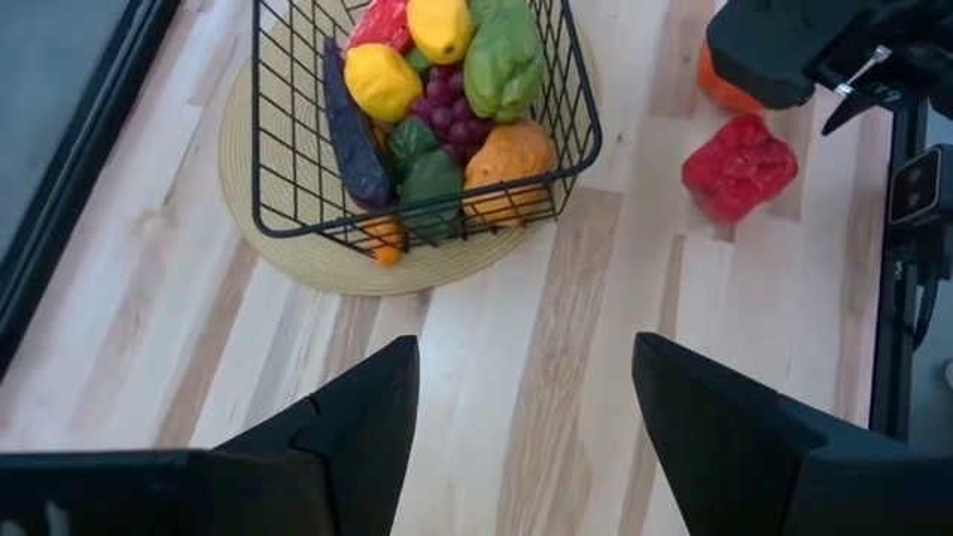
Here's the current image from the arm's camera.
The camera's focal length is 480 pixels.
Quick check: fingertips to the red pepper at [739, 170], along the approach axis, how far? I need it in inches.
Answer:
8.9 inches
The red pepper at [739, 170]: lateral and vertical shift needed to align the TCP? I need it in inches.
Answer:
Right 6.3 inches and up 0.4 inches
